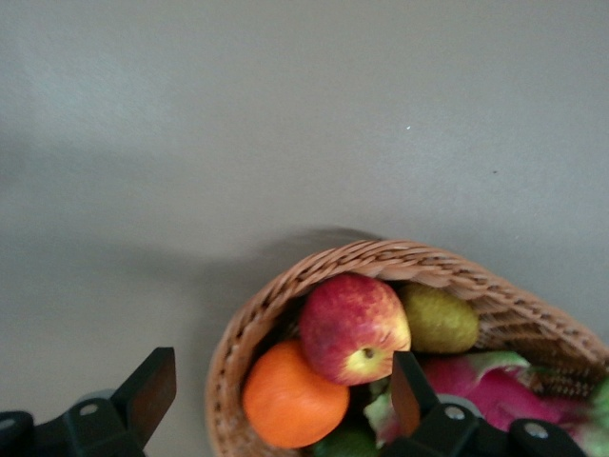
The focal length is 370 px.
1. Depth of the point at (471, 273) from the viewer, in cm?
25.5 cm
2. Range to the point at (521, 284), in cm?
32.5 cm
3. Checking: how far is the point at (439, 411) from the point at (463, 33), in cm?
28.6 cm
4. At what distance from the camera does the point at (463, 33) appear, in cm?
28.6 cm
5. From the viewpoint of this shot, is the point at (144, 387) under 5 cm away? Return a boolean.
false
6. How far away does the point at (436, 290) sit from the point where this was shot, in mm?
268 mm
